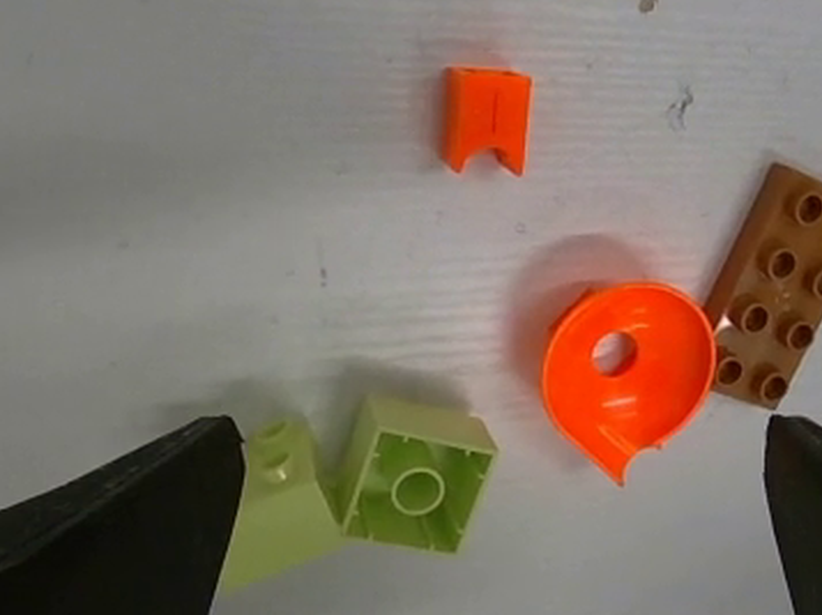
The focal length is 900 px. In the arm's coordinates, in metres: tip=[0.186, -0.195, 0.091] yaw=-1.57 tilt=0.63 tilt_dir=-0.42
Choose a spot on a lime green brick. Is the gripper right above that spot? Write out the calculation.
Lime green brick: pixel (415, 473)
Going straight down, the gripper lands at: (412, 300)
Offset right in the picture ≈ -0.003 m
Offset up in the picture ≈ -0.042 m
Picture right, in the arm's axes = (cos(yaw), sin(yaw)) = (cos(-1.57), sin(-1.57)) = (0.001, -1.000)
Picture up, in the arm's axes = (-sin(yaw), cos(yaw)) = (1.000, 0.001)
Move = offset right * picture right + offset up * picture up = -0.003 * (0.001, -1.000) + (-0.042) * (1.000, 0.001) = (-0.042, 0.003) m
Goal = tip + move = (0.186, -0.195) + (-0.042, 0.003) = (0.144, -0.192) m
Distance to move = sqrt((-0.042)^2 + 0.003^2) = 0.042 m
Lined up (within 0.02 m)? 0.042 >= 0.02, so no
